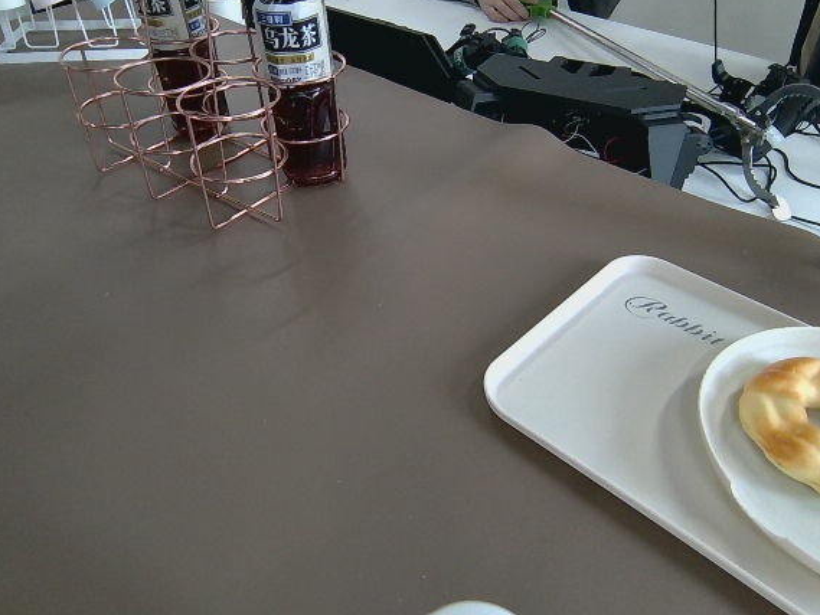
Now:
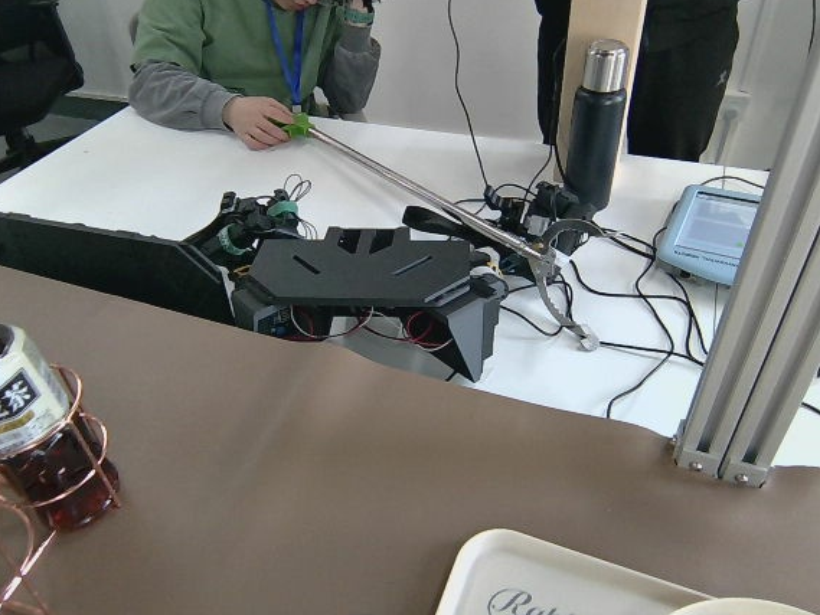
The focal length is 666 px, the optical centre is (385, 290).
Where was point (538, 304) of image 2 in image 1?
[738, 178]
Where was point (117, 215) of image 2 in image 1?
hidden
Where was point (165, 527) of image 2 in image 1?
[372, 202]
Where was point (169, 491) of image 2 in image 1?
[380, 185]
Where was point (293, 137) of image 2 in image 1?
[533, 17]
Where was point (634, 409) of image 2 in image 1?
hidden
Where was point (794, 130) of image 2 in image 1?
out of view
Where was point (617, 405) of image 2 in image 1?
hidden
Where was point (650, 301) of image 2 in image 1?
out of view
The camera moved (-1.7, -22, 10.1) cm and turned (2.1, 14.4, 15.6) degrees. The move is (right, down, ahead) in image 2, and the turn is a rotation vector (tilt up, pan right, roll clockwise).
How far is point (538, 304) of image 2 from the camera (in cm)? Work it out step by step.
Same point in image 1: (738, 178)
Lens distortion: small
With the camera's turn undone = (738, 178) rotated by (-2.1, -14.4, -15.6) degrees = (511, 150)
Disparity in y = 150 - 304 = -154 px
Pixels from centre = 150 - 290 = -140 px
Depth = (focal length * move down - pixels from centre * move ahead) / disparity = (666 * (-22) - (-140) * 10.1) / (-154) = (-14652 - (-1414)) / (-154) = -13238 / (-154) = 86.0 cm
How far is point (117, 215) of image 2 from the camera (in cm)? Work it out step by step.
Same point in image 1: hidden, so can't triangulate
Depth by eye: about 108.9 cm
